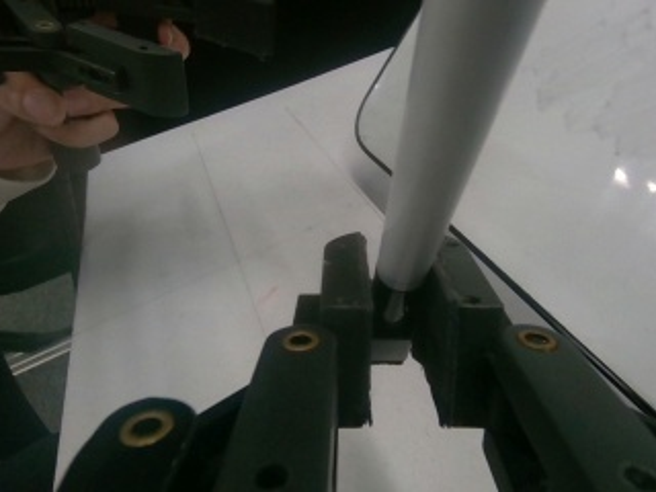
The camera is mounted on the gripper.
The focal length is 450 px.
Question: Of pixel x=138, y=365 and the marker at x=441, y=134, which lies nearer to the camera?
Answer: The marker at x=441, y=134

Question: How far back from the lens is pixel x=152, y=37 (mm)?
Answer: Roughly 215 mm

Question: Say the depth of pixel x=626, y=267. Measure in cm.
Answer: Roughly 14.6 cm

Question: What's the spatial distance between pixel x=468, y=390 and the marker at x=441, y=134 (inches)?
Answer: Roughly 1.8 in

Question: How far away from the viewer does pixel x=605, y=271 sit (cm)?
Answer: Roughly 15.2 cm

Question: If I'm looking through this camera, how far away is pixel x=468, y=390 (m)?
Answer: Roughly 0.076 m

